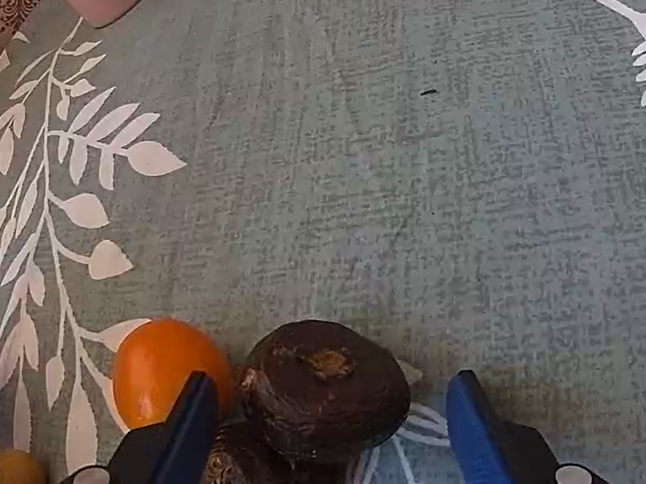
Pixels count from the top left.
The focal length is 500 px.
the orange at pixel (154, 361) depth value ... 5 inches.
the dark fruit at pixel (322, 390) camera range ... 4 inches.
